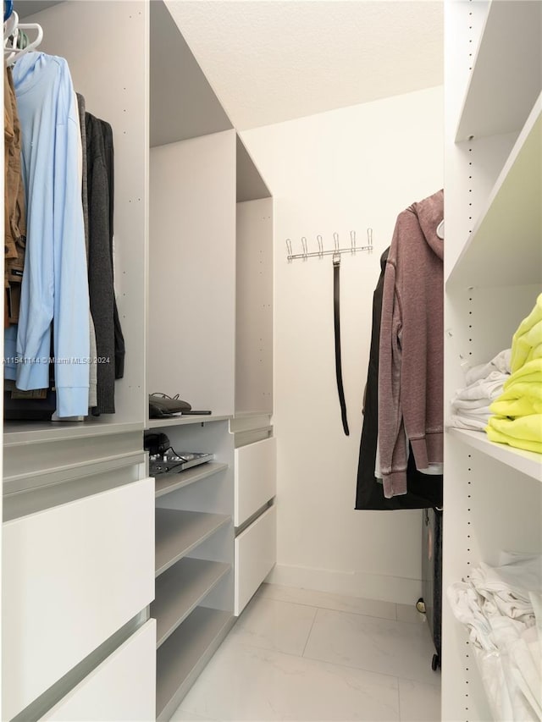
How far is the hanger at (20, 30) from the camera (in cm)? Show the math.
Opposite edges: (13, 11), (12, 64)
True size ≈ 13.1 cm
Size in pixels = sqrt((13 - 12)^2 + (64 - 11)^2) = 53 px
Focal length ≈ 400 px
Distance from the camera = focal length * true size / size in pixels = 400 * 13.1 / 53 = 98.9 cm
